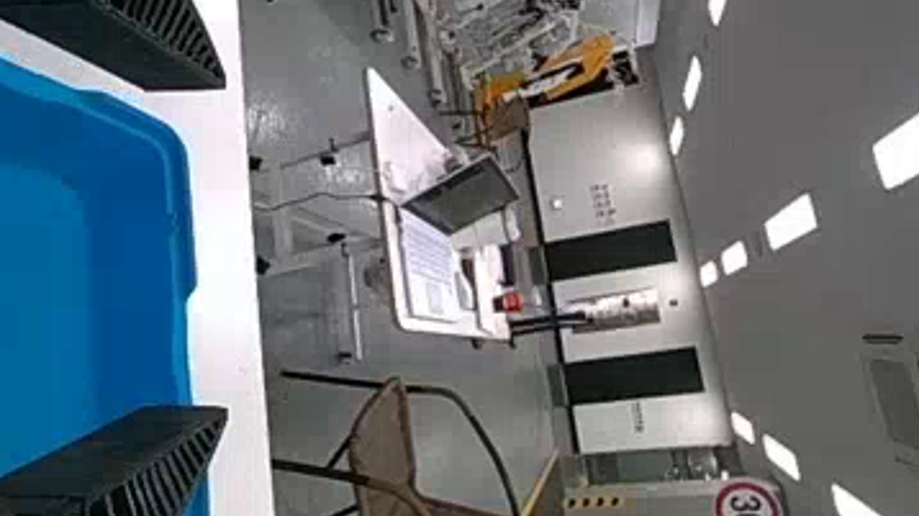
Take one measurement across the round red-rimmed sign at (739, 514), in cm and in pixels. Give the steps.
Physical size ≈ 46.2 cm
Edges: (714, 514), (781, 514)
Apparent size = 781 - 714 = 67 px
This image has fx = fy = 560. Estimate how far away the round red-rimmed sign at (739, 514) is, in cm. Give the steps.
Depth = focal length * physical size / apparent size = 560 * 46.2 / 67 = 386.1 cm
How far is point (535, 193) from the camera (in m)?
8.498
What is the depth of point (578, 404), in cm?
899.4
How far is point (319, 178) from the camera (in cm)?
253.0
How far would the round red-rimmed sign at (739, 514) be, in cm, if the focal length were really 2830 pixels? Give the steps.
Depth = focal length * physical size / apparent size = 2830 * 46.2 / 67 = 1951.4 cm
